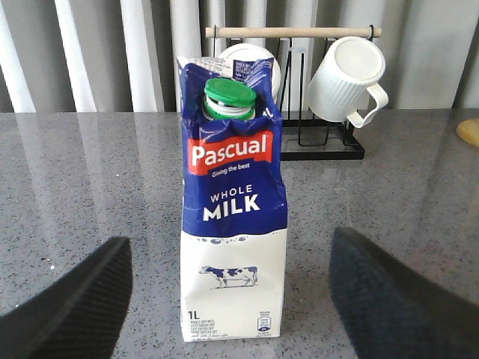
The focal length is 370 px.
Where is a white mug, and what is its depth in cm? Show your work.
Location: (349, 71)
Edge pixels: (332, 121), (374, 45)
Span in the image = √((374 − 332)² + (121 − 45)²) = 87 px
True span ≈ 11.5 cm
Depth = focal length × true span ÷ span in the image = 370 × 11.5 ÷ 87 = 48.9 cm
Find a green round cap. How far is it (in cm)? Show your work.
Location: (228, 91)
Edge pixels: (206, 86), (254, 98)
Span in the image = √((254 − 206)² + (98 − 86)²) = 49 px
True span ≈ 2.8 cm
Depth = focal length × true span ÷ span in the image = 370 × 2.8 ÷ 49 = 21.1 cm
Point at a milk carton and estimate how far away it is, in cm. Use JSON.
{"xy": [235, 207], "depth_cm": 22.4}
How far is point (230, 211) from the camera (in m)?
0.223
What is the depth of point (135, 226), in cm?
40.7
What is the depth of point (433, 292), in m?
0.075
